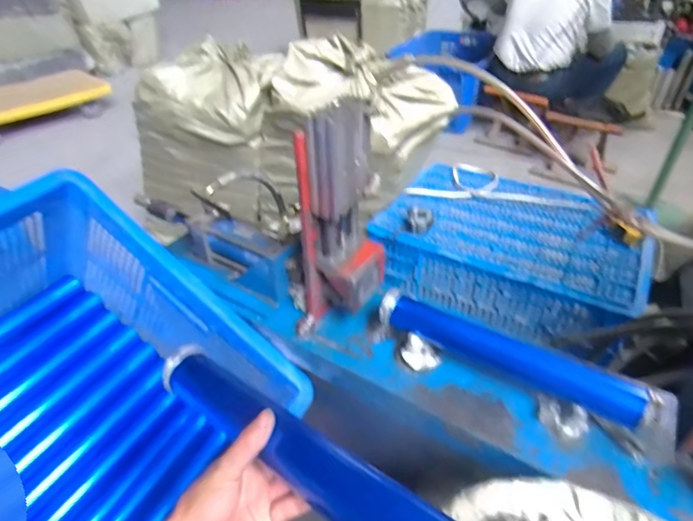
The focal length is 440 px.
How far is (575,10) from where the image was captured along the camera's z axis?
1.86m

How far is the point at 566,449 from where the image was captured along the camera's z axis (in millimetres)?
547

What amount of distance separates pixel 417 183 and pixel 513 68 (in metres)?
1.27

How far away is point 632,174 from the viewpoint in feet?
6.76

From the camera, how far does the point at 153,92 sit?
3.975 ft

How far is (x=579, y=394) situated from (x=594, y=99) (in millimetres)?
1896

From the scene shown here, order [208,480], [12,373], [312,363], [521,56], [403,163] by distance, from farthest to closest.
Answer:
[521,56]
[403,163]
[12,373]
[312,363]
[208,480]

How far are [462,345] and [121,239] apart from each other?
23.38 inches

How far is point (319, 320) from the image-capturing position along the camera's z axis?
2.363 feet

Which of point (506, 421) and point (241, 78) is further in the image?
point (241, 78)

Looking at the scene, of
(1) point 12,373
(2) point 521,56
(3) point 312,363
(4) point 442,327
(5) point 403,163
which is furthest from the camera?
(2) point 521,56

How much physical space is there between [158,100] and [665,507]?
1.34m

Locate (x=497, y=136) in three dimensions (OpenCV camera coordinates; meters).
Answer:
(0.844, -0.692, 2.456)

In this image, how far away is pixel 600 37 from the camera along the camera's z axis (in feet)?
6.72

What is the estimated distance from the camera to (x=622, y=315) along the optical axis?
0.92 meters

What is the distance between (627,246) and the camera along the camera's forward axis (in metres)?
1.06

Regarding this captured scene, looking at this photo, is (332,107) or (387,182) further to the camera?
(387,182)

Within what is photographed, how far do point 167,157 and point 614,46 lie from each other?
2125 millimetres

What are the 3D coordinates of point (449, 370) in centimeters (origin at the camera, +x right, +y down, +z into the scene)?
(15.2, 16.2, 64.6)

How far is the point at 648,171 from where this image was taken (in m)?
2.01

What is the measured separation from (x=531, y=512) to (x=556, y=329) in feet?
2.12

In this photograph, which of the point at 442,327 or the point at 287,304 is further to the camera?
the point at 287,304

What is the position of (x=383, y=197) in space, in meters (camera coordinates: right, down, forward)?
(0.096, -0.165, 1.147)
